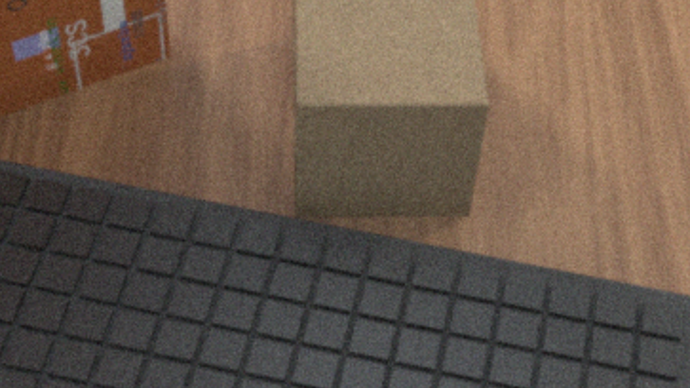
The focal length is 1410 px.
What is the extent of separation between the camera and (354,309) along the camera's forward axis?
0.582 metres

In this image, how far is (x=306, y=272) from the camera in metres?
0.589

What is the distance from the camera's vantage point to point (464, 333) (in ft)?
1.881

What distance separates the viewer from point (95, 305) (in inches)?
22.63

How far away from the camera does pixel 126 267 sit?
0.589 metres

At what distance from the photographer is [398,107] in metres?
0.570

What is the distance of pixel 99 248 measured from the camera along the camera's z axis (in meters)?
0.592
